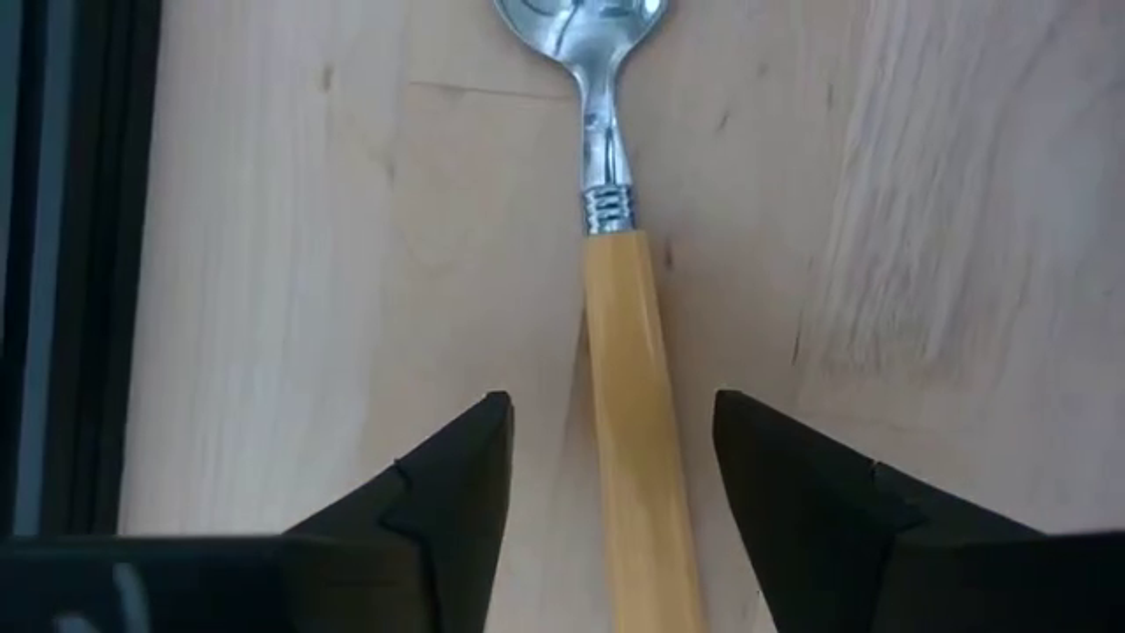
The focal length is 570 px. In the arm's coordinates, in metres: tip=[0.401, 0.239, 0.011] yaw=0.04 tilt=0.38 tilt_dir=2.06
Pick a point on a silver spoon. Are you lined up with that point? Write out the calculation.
Silver spoon: pixel (619, 334)
Going straight down, the gripper lands at: (621, 417)
Offset right in the image ≈ 0.000 m
Offset up in the image ≈ 0.016 m
Image right, in the arm's axes = (cos(yaw), sin(yaw)) = (cos(0.04), sin(0.04)) = (0.999, 0.040)
Image up, in the arm's axes = (-sin(yaw), cos(yaw)) = (-0.040, 0.999)
Move = offset right × image right + offset up × image up = 0.000 × (0.999, 0.040) + 0.016 × (-0.040, 0.999) = (-0.001, 0.016) m
New position = tip + move = (0.401, 0.239) + (-0.001, 0.016) = (0.400, 0.255) m
Distance to move = √((-0.001)² + 0.016²) = 0.016 m
Lined up (within 0.02 m)? 0.016 < 0.02, so yes
